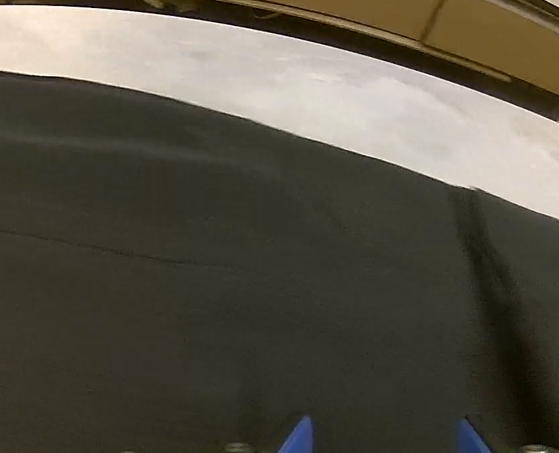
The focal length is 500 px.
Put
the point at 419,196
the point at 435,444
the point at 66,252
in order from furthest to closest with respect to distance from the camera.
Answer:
1. the point at 419,196
2. the point at 66,252
3. the point at 435,444

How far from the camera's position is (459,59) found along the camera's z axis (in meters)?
1.360

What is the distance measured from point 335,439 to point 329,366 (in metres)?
0.034

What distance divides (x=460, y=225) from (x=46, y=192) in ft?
0.796

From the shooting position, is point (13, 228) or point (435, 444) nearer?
point (435, 444)

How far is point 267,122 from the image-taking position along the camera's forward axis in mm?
327

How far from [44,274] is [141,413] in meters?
0.087

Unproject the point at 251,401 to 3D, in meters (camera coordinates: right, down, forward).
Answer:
(-0.012, 0.068, 0.190)

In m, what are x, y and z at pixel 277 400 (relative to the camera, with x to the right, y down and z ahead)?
(-0.002, 0.068, 0.192)

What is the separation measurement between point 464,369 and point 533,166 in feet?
0.792

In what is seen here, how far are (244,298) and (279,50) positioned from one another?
255mm

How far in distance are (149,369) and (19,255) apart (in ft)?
0.307

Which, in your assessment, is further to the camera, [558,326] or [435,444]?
[558,326]

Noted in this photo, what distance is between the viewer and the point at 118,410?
0.578 feet

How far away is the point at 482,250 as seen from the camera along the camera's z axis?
0.927 ft

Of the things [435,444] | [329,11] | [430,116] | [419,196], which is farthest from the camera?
[329,11]

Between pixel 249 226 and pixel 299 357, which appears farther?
pixel 249 226

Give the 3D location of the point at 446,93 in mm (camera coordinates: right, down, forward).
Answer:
(146, -126, 435)

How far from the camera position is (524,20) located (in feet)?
4.039

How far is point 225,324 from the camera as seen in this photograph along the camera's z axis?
0.717 feet

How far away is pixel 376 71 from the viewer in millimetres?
425

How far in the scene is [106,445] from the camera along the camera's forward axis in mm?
163

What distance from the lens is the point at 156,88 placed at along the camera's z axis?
0.329m
